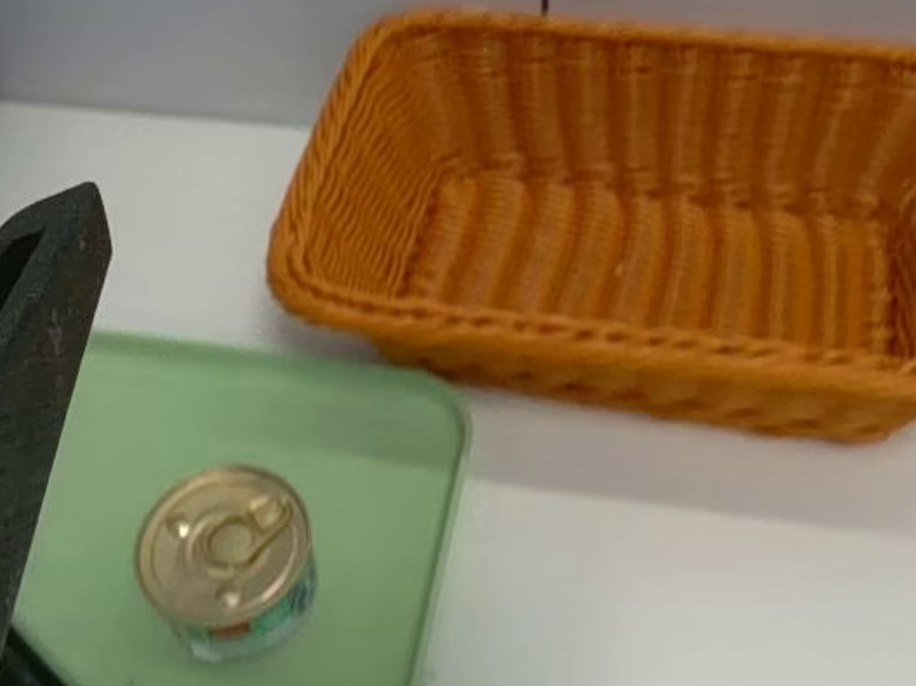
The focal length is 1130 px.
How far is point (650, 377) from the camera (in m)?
0.45
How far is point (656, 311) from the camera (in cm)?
51.4
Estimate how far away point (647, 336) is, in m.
0.41
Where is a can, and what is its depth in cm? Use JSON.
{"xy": [223, 549], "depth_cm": 41.9}
